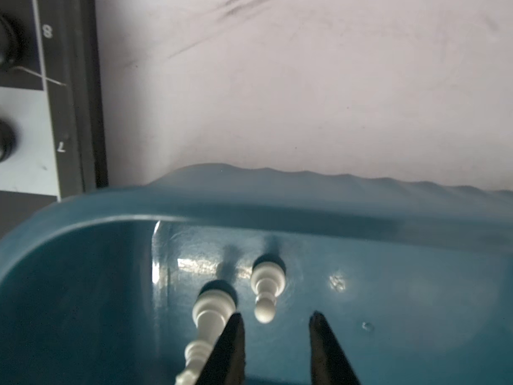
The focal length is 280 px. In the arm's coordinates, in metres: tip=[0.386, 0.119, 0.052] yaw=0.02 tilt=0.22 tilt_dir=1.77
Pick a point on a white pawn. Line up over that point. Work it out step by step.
White pawn: pixel (265, 284)
Where the gripper would land: (272, 284)
Offset right in the picture ≈ -0.003 m
Offset up in the picture ≈ -0.004 m
Picture right, in the arm's axes = (cos(yaw), sin(yaw)) = (cos(0.02), sin(0.02)) = (1.000, 0.020)
Picture up, in the arm's axes = (-sin(yaw), cos(yaw)) = (-0.020, 1.000)
Move = offset right × picture right + offset up × picture up = -0.003 × (1.000, 0.020) + (-0.004) × (-0.020, 1.000) = (-0.003, -0.004) m
Target = tip + move = (0.386, 0.119) + (-0.003, -0.004) = (0.383, 0.115) m
Length of the move = √((-0.003)² + (-0.004)²) = 0.005 m
Lined up already (within 0.02 m)? 0.005 < 0.02, so yes
